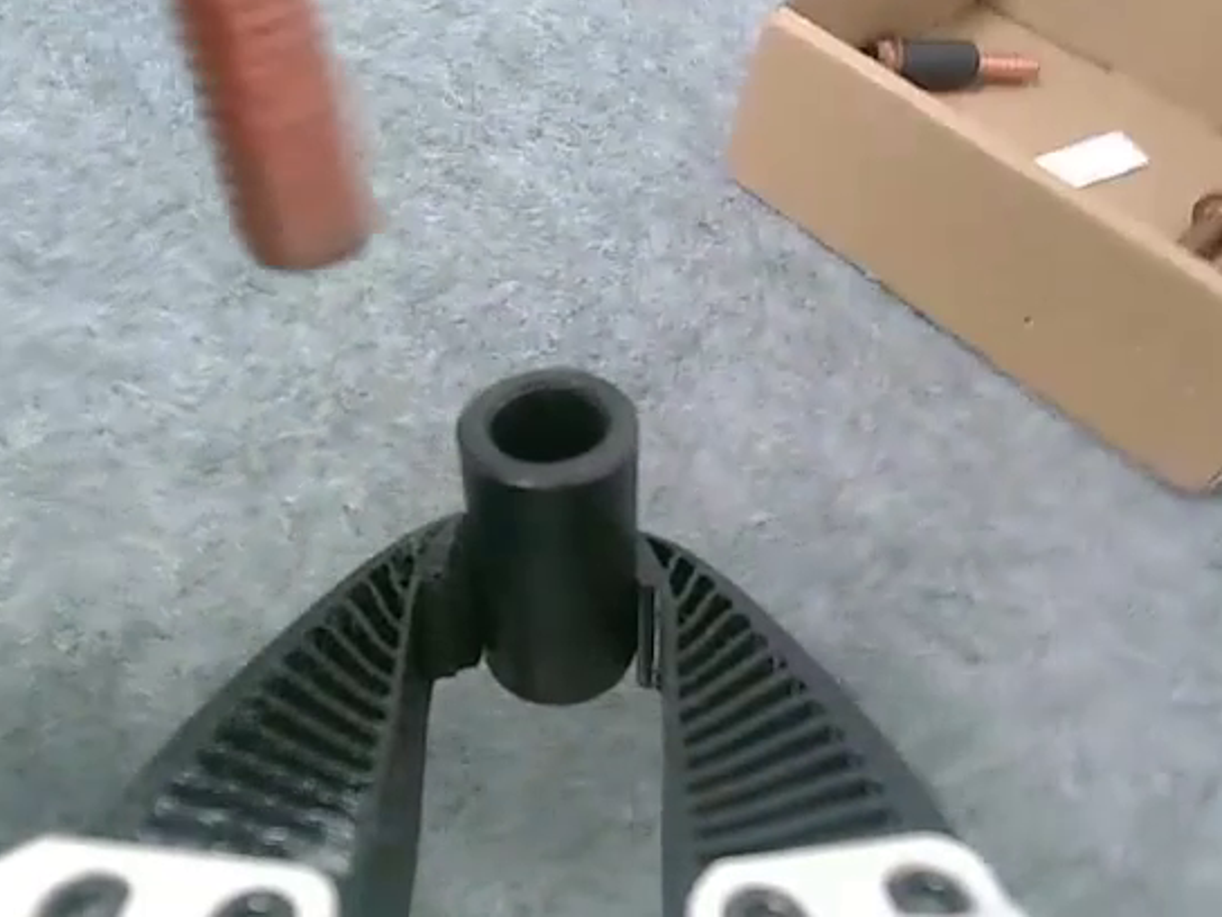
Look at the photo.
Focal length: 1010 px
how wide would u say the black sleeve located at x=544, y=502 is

1.9 centimeters

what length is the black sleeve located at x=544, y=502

I'd guess 4.4 centimeters.

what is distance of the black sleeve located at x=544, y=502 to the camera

It's roughly 10.9 centimeters from the lens.

